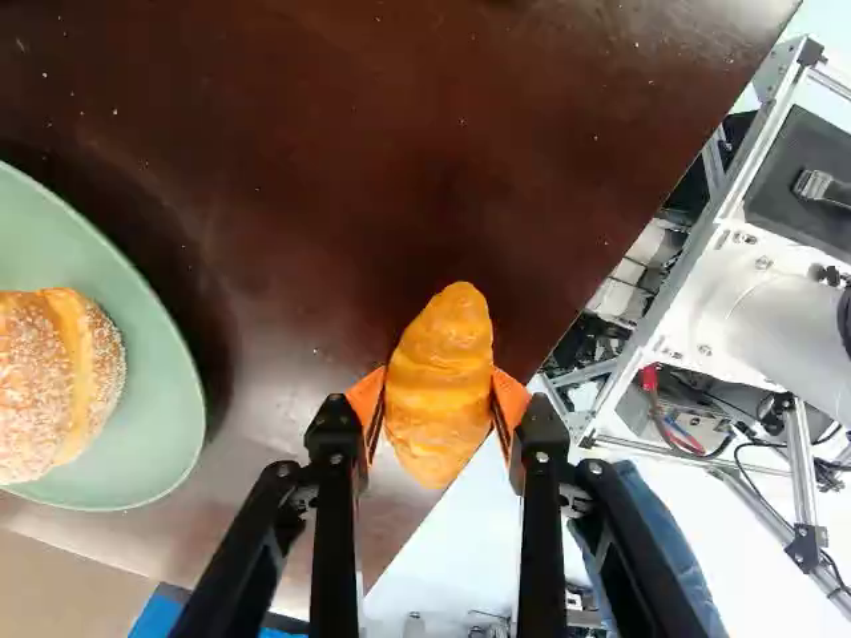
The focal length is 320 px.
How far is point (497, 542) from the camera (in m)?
1.479
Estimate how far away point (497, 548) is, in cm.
149.6
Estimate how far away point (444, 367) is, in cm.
16.3
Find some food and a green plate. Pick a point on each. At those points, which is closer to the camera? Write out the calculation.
Food: pixel (442, 362), depth ~ 16.3 cm
Green plate: pixel (146, 451), depth ~ 21.8 cm
Depths: 16.3 < 21.8
Closer: food
